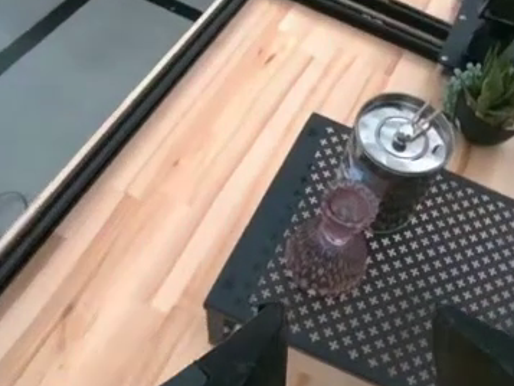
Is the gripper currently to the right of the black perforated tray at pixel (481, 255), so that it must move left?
No

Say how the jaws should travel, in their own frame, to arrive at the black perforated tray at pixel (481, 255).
Right 13.1 centimetres; down 9.1 centimetres; forward 28.8 centimetres

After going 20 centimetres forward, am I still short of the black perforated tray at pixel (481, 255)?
Yes

